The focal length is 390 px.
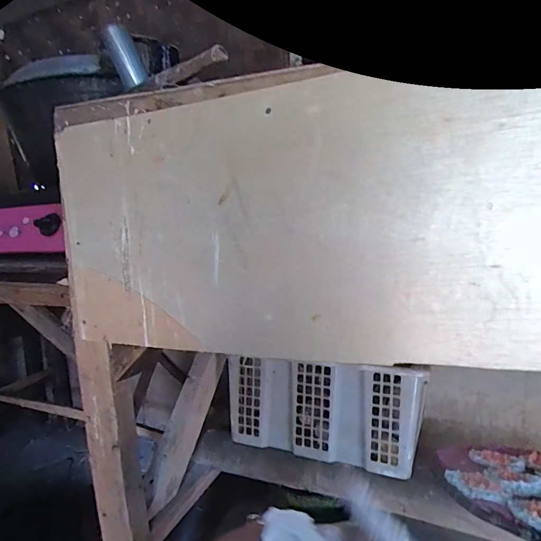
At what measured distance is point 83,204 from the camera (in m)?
0.481

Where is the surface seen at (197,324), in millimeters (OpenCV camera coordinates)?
(-81, 59, 435)

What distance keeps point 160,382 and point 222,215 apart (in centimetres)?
112.7

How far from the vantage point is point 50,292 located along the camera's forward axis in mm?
703

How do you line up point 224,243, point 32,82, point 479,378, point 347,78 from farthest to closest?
point 479,378 > point 32,82 > point 224,243 > point 347,78

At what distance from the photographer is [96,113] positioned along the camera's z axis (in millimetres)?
469

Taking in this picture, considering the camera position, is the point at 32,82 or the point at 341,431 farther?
the point at 32,82

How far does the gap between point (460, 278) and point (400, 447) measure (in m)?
0.374

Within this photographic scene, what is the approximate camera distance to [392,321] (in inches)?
14.05

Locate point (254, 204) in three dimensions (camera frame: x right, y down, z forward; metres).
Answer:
(-0.016, -0.066, 0.392)

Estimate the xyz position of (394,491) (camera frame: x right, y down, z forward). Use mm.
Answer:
(191, 339, 606)

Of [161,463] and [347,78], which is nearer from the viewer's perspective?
[347,78]

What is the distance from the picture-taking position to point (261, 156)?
38.7 centimetres

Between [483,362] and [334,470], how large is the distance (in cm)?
41.6

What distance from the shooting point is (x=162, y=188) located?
0.439 meters

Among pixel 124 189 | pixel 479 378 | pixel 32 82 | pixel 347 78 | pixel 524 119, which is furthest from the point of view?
pixel 479 378

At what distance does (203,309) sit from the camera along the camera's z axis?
42.9 cm

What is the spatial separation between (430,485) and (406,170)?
494 mm

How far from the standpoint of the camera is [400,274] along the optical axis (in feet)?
1.144

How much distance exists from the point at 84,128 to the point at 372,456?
0.614m

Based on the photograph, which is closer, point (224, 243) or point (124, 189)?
point (224, 243)

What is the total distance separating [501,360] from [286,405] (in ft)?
1.361

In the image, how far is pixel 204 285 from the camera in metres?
0.426
